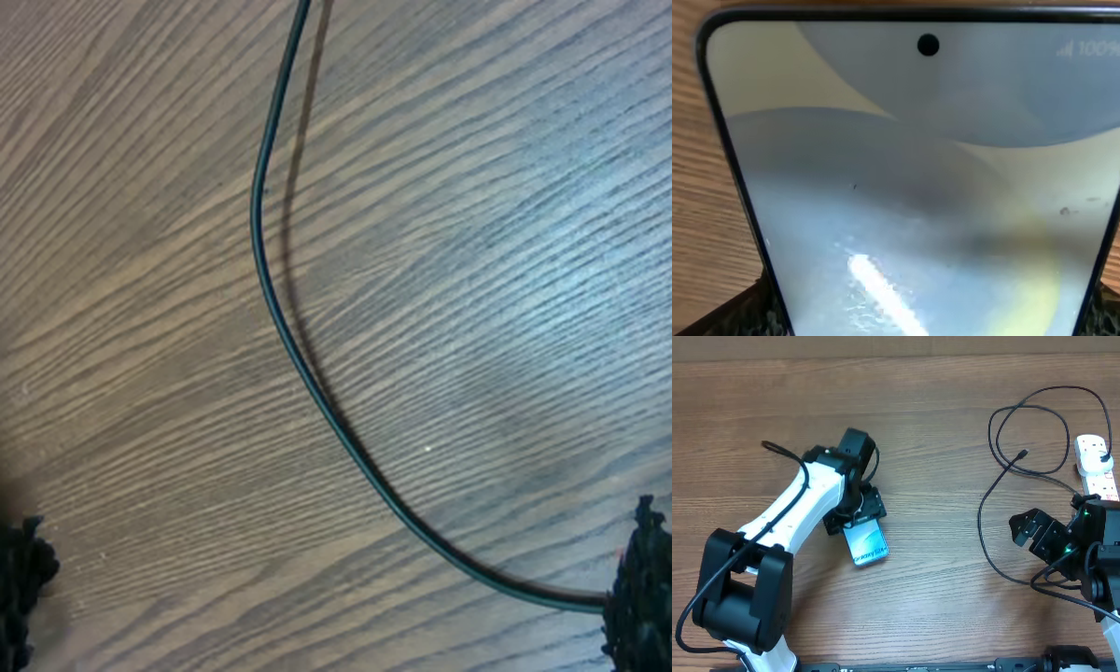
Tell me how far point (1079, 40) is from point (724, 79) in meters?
0.059

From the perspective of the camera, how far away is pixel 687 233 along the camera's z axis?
14.7cm

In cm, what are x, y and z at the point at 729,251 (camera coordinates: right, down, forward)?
(-6.4, 3.3, 15.1)

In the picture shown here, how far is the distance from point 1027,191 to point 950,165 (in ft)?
0.053

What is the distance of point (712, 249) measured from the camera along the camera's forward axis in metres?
0.150

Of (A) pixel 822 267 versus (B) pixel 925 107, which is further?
(A) pixel 822 267

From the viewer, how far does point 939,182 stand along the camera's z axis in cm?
7.1

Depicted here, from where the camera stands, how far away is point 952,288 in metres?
0.085

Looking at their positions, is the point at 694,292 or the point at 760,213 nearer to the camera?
the point at 760,213

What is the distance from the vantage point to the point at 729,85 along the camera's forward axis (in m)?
0.066

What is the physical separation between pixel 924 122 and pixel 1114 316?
58mm

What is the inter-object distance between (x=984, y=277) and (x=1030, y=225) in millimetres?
18

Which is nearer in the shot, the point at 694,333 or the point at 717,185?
the point at 694,333

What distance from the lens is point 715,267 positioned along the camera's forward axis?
15.5cm

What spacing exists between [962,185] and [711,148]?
0.096 metres

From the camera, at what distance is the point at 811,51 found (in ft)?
0.204

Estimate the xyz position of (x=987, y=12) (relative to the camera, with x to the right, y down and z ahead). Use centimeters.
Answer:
(1.5, -2.4, 5.6)

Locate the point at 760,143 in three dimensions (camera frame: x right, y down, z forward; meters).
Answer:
(-0.024, -0.005, 0.071)

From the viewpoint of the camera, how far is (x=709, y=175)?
135 mm

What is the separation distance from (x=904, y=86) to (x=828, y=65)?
0.043 ft

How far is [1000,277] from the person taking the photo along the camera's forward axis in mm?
82

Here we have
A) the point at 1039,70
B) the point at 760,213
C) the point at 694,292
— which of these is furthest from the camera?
the point at 694,292

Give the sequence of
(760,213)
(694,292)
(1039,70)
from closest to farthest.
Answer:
(1039,70) < (760,213) < (694,292)
